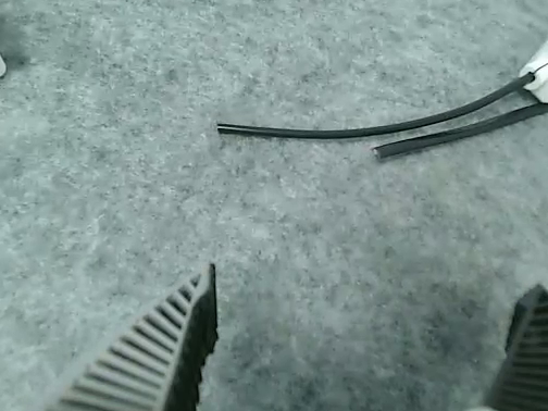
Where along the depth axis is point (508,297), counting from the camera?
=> 0.181 m or so.
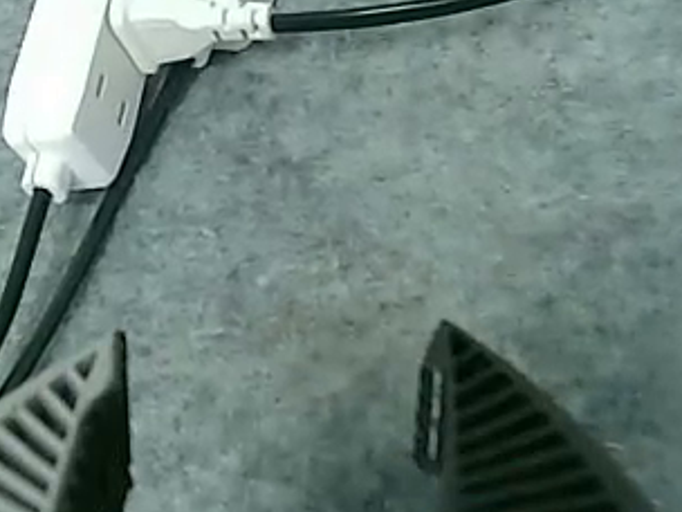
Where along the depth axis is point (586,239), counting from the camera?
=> 0.213 m or so.
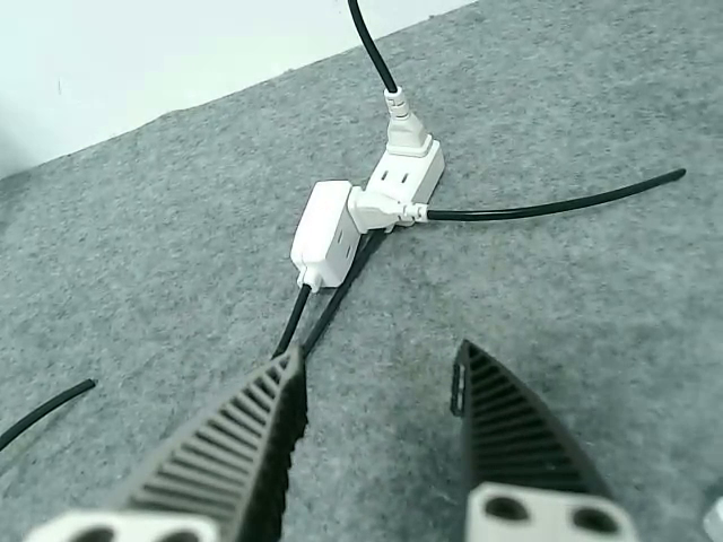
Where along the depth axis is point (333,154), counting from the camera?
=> 0.336 m or so.
